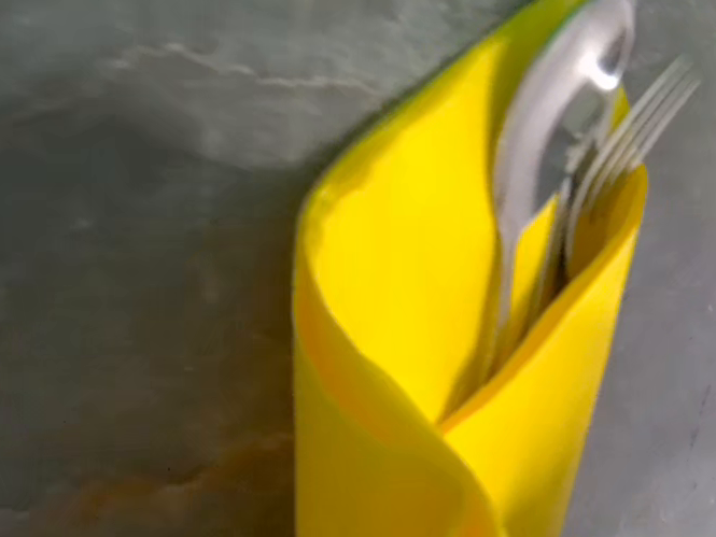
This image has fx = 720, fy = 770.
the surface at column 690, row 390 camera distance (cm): 30.2
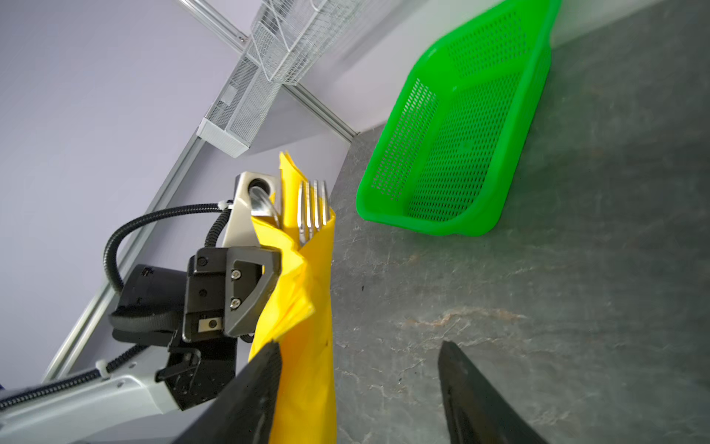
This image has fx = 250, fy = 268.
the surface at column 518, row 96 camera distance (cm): 29.6
